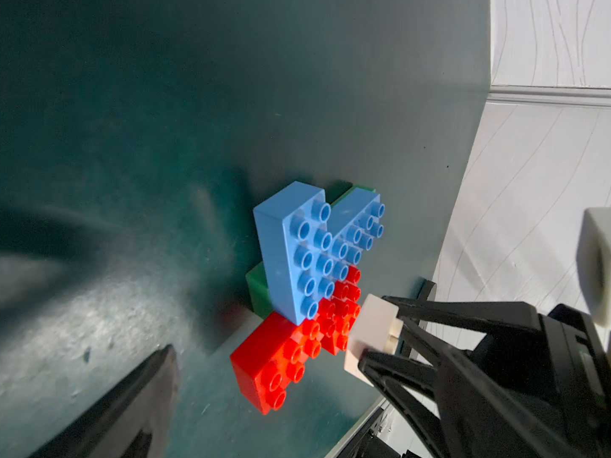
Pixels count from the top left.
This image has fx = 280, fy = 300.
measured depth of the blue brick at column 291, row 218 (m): 0.126
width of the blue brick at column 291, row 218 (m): 0.035
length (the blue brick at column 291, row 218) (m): 0.068
